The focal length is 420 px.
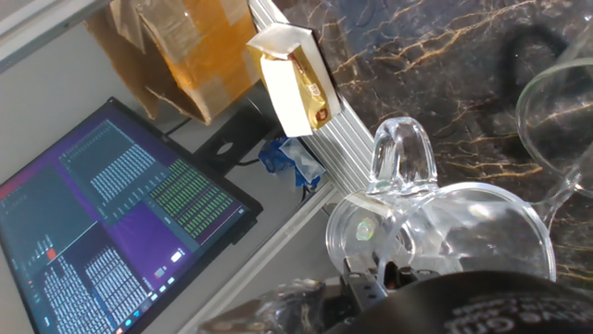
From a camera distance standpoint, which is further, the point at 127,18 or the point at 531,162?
the point at 127,18

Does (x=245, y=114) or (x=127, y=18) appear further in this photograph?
(x=245, y=114)

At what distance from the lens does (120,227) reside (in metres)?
0.636

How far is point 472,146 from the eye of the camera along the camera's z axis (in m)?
0.436

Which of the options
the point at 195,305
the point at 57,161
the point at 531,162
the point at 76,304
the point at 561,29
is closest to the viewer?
the point at 561,29

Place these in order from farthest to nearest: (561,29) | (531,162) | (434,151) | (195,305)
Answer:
(195,305) > (434,151) > (531,162) > (561,29)

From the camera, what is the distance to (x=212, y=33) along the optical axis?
0.548 m

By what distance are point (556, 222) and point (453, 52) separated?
0.674ft

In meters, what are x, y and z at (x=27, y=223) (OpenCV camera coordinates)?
(-0.476, 0.092, 0.727)

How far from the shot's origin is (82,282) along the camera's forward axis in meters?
0.590

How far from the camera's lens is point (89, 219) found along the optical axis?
0.675m

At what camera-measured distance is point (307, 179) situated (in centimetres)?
75.7

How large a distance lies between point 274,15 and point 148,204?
34.0 cm

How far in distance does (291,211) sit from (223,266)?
16.3 centimetres

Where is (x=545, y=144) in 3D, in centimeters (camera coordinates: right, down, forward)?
(12.9, -1.4, 22.4)

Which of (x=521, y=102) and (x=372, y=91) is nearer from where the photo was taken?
(x=521, y=102)

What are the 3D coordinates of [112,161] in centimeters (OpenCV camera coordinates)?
(-34.2, -1.4, 75.8)

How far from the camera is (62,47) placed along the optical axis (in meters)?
0.844

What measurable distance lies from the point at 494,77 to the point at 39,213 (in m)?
0.742

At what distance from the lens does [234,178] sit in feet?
2.767

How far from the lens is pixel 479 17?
0.325m

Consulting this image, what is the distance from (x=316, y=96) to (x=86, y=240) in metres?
0.418

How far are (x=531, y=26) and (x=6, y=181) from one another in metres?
0.935
